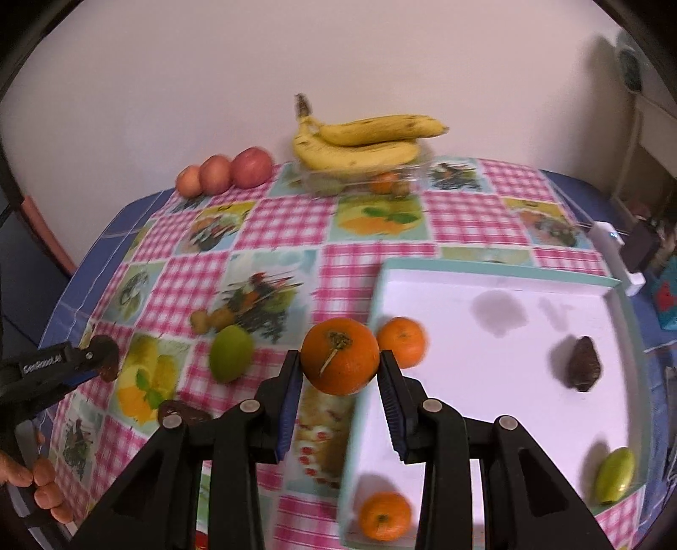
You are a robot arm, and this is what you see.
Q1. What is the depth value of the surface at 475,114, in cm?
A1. 32.5

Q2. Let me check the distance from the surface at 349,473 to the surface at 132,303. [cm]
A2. 36.5

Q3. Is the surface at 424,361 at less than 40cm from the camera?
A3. yes

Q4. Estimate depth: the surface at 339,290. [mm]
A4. 254

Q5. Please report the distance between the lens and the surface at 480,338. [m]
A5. 0.196

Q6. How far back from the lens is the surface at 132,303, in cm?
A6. 29.8

